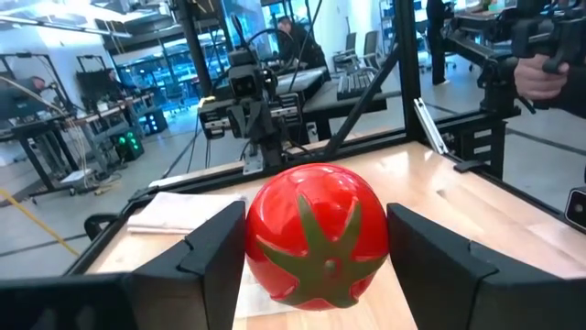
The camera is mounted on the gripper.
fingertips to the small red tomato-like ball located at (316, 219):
17 mm
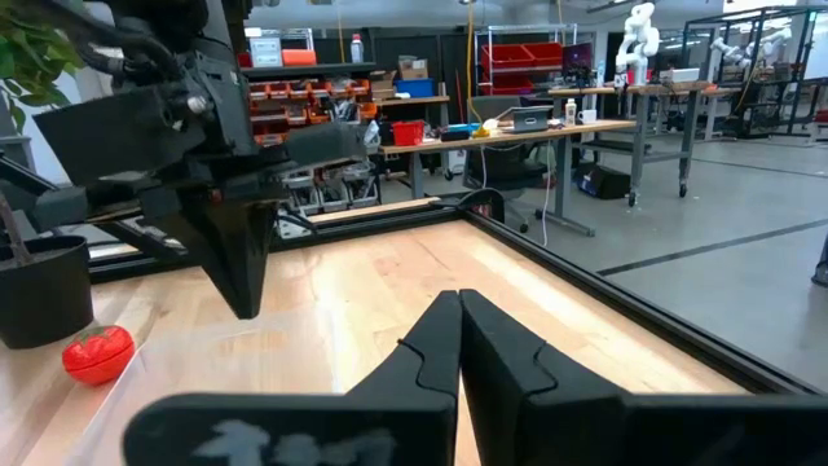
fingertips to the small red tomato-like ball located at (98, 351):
414 mm
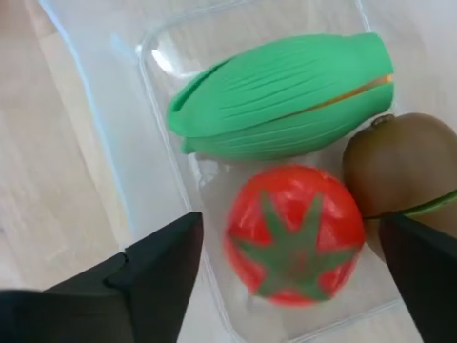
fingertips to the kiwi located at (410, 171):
46 mm
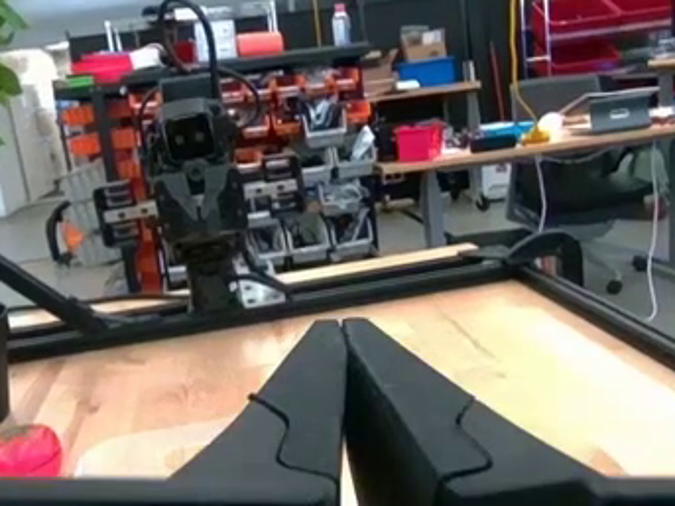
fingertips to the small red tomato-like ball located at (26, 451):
410 mm
